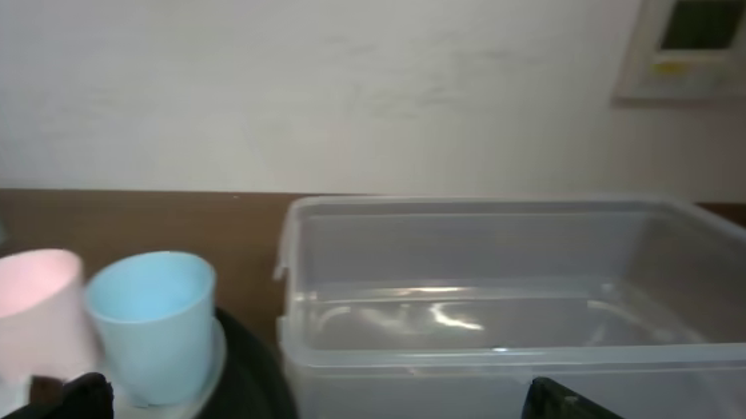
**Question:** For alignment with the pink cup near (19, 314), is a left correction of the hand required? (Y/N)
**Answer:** Y

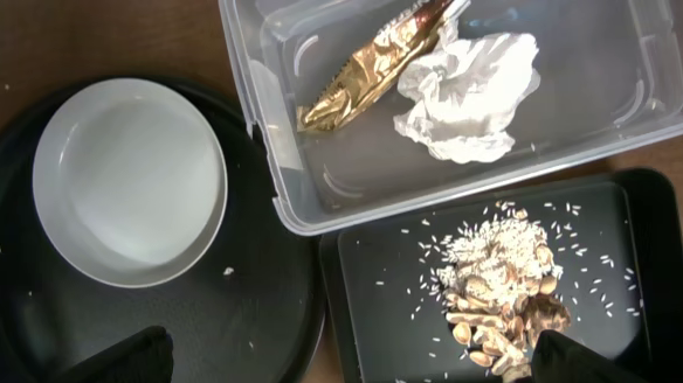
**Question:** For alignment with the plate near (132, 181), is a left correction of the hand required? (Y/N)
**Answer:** Y

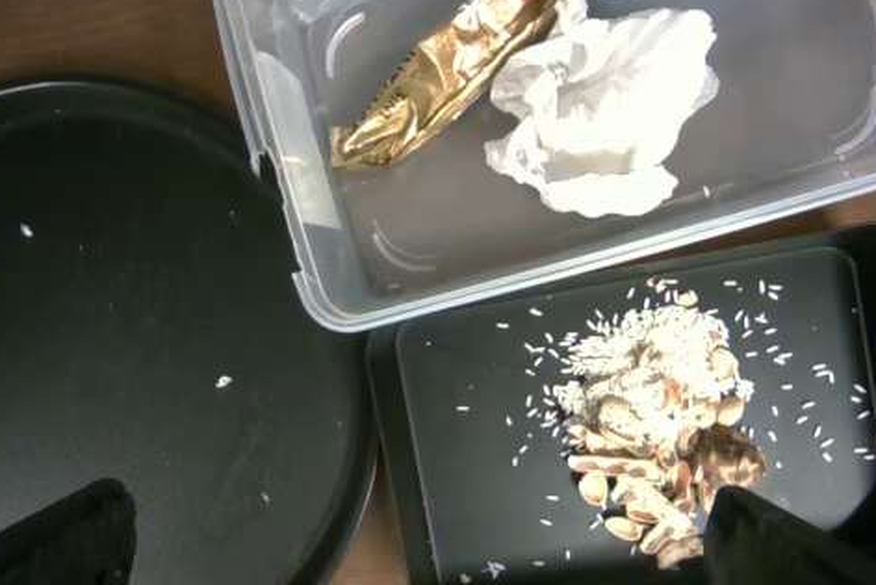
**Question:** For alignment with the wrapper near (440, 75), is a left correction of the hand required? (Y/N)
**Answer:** N

